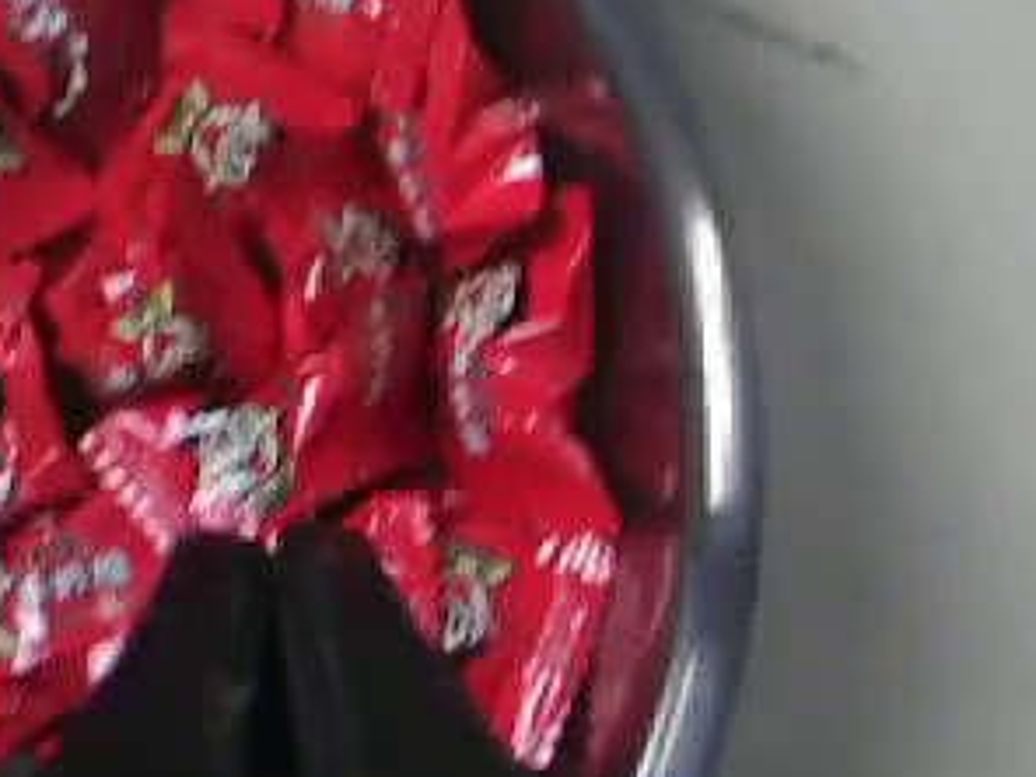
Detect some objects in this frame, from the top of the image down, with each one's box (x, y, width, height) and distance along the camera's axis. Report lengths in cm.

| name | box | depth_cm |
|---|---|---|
| red wrapped candy | [42, 182, 234, 217] | 20.8 |
| red wrapped candy | [441, 500, 175, 270] | 21.1 |

